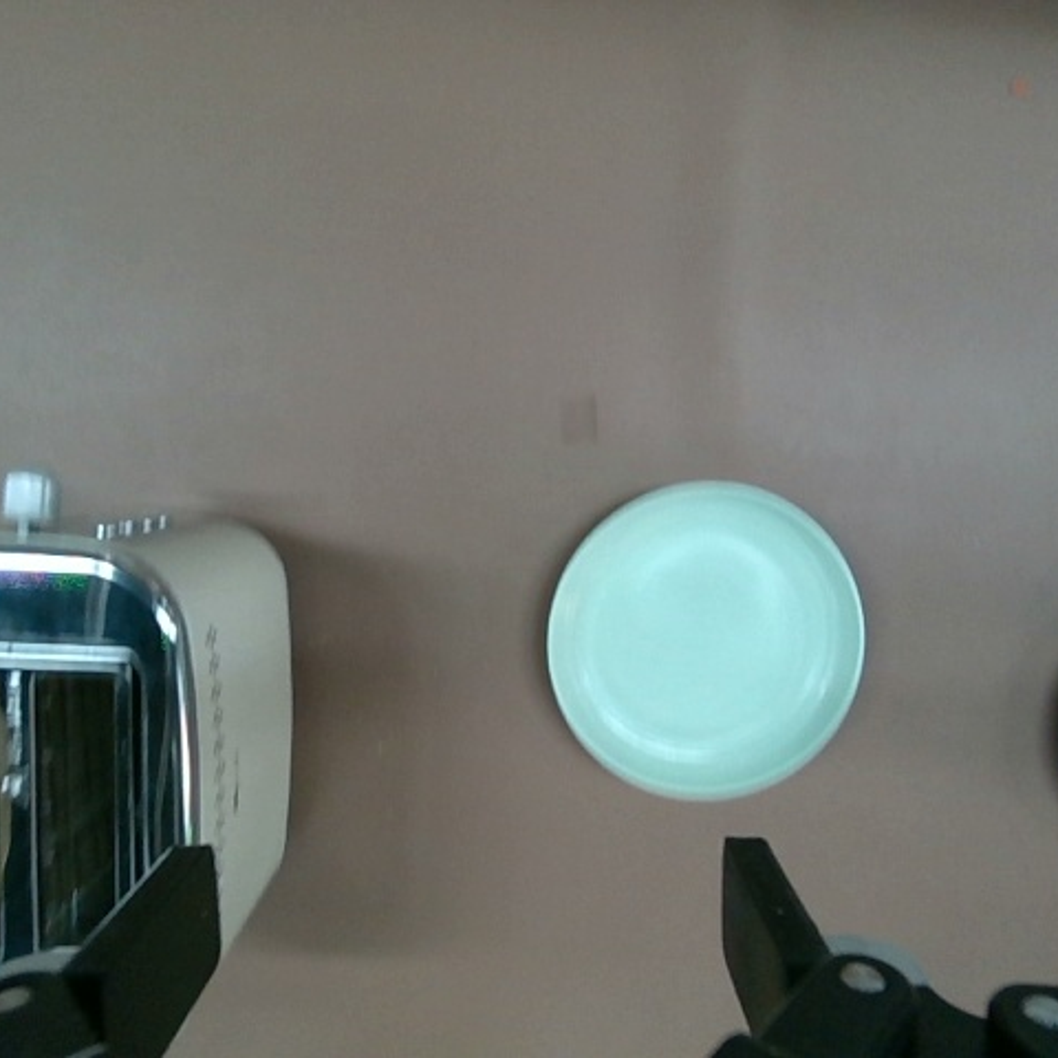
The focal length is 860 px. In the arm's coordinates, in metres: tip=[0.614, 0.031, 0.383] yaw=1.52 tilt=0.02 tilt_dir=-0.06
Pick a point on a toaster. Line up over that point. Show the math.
Toaster: pixel (225, 662)
Spot straight below the gripper: (514, 568)
Offset right in the picture ≈ -0.139 m
Offset up in the picture ≈ -0.025 m
Picture right, in the arm's axes = (cos(yaw), sin(yaw)) = (cos(1.52), sin(1.52)) = (0.051, 0.999)
Picture up, in the arm's axes = (-sin(yaw), cos(yaw)) = (-0.999, 0.051)
Move = offset right * picture right + offset up * picture up = -0.139 * (0.051, 0.999) + (-0.025) * (-0.999, 0.051) = (0.018, -0.140) m
Target = tip + move = (0.614, 0.031) + (0.018, -0.140) = (0.632, -0.109) m
Length of the move = sqrt(0.018^2 + (-0.140)^2) = 0.141 m
Already lined up (within 0.02 m)? 0.141 >= 0.02, so no
